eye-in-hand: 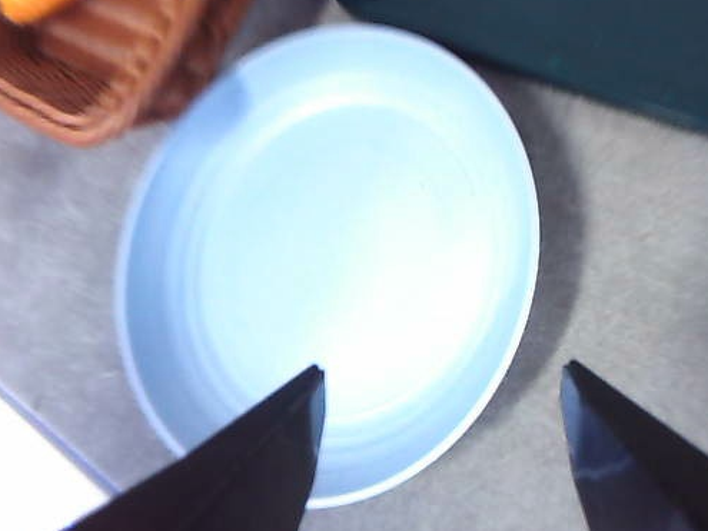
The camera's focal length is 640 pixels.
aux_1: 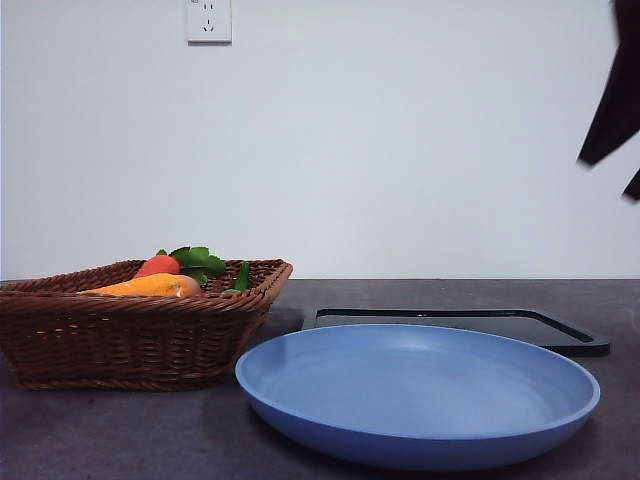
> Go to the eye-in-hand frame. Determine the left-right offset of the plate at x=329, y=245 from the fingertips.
I'd say 5.2 cm to the left.
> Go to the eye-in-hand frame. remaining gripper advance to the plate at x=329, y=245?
The plate at x=329, y=245: 16.6 cm.
